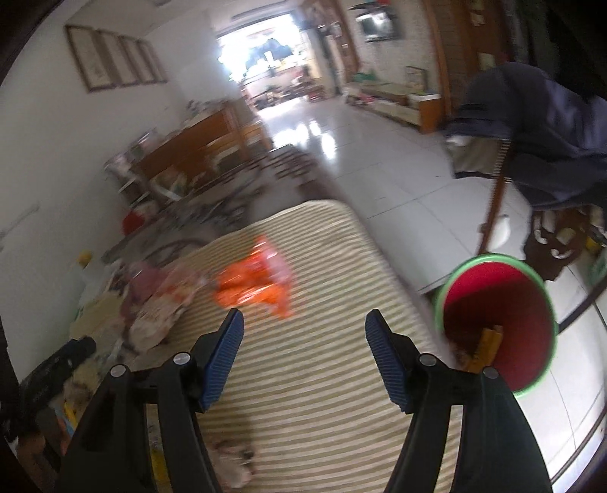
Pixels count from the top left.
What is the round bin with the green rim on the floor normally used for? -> Holding rubbish
the depth at the beige striped mat at pixel x=323, y=379? Use a full sentence. -> The range from the camera to the beige striped mat at pixel x=323, y=379 is 22.1 centimetres.
Can you tell if the orange wrapper at pixel x=258, y=288 is closer to the camera than the spot at x=412, y=148? -> Yep.
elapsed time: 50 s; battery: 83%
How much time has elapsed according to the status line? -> 50 s
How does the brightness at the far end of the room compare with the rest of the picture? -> Much brighter, almost washed out
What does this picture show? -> A two-fingered gripper is held over a table with a striped cover and an orange crinkled item on it, in a long tiled room that opens to bright daylight at the far end.
